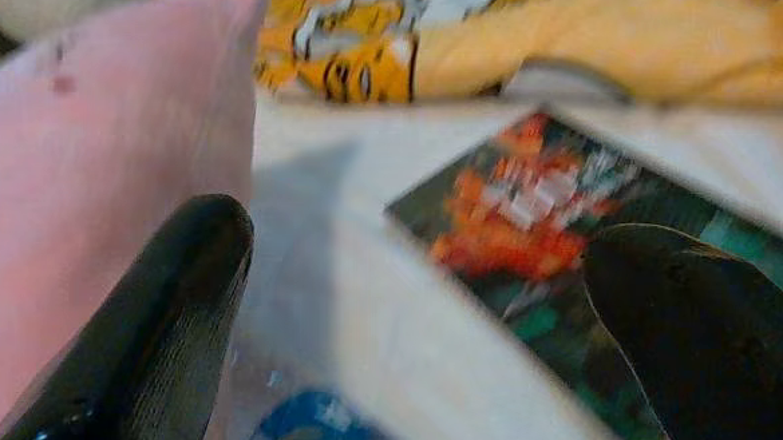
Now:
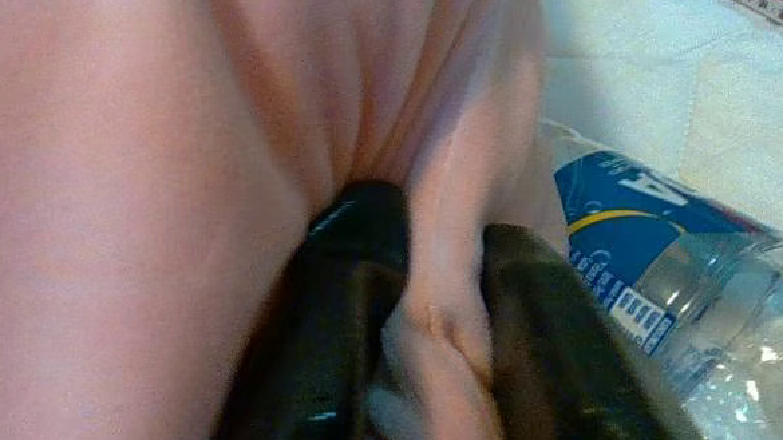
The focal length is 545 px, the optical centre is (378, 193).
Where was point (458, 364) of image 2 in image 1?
out of view
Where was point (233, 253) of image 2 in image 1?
out of view
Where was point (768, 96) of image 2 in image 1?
[432, 333]
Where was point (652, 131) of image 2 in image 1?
[365, 357]
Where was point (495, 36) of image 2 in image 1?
hidden
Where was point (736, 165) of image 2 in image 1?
[408, 384]
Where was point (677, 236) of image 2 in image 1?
out of view
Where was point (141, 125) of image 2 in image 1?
out of view
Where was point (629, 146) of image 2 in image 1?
[350, 368]
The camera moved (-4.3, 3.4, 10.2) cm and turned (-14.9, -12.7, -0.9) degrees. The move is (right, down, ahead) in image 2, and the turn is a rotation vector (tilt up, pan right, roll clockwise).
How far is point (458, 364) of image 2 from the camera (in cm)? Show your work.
Same point in image 1: out of view, so can't triangulate
Depth by eye ~ 7.3 cm
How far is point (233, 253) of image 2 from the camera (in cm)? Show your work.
Same point in image 1: out of view, so can't triangulate
Depth by eye ~ 6.0 cm
